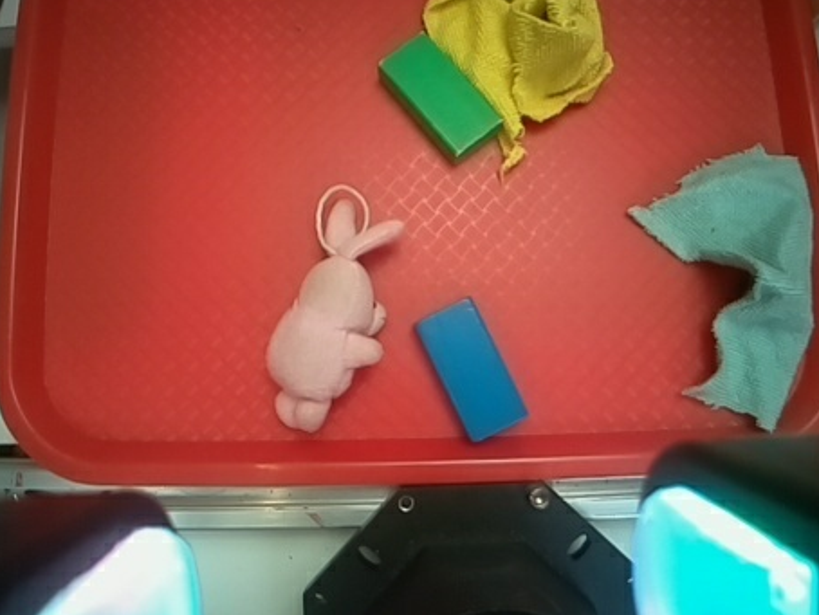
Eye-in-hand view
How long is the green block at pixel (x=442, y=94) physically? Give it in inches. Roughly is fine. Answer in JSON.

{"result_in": 2}

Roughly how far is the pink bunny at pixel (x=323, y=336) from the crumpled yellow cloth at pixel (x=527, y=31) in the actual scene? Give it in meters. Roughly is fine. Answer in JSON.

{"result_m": 0.16}

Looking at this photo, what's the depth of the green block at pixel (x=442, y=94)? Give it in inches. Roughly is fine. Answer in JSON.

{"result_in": 11}

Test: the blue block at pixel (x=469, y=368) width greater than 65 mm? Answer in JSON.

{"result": false}

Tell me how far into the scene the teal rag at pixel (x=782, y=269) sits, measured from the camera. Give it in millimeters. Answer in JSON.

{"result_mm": 264}

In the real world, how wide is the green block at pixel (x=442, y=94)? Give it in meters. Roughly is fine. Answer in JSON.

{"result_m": 0.03}

